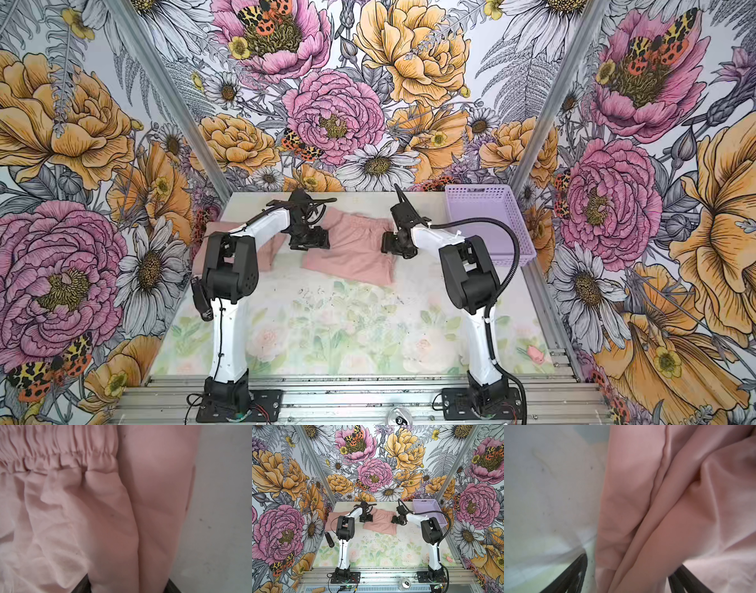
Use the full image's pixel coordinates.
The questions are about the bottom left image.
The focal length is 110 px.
1. By how much should the gripper move forward to bring its tips level with the gathered elastic waistband near (46, 449)?
1: 57 mm
2: 30 mm
2
2. The gripper must shift which way to line up with the gathered elastic waistband near (46, 449), left or right?
1: right
2: left
2
